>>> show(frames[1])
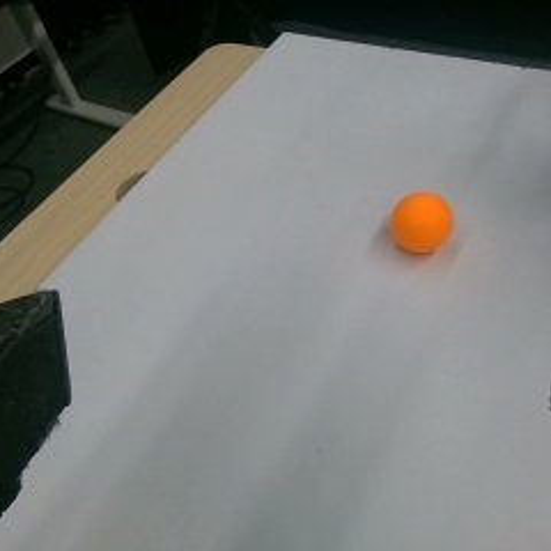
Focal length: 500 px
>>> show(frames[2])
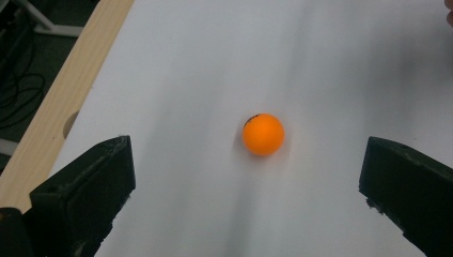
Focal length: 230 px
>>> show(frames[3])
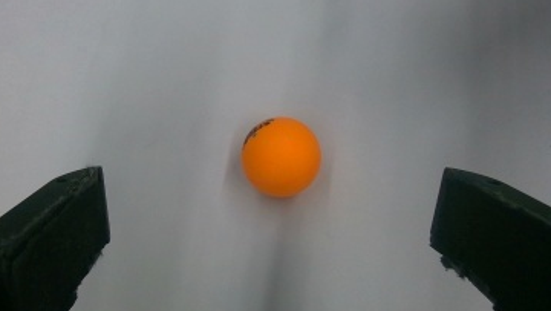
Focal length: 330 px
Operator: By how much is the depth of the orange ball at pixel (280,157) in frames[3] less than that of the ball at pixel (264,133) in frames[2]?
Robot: 5.5 cm.
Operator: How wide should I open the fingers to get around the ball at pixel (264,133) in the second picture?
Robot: Approx. 3.9 cm.
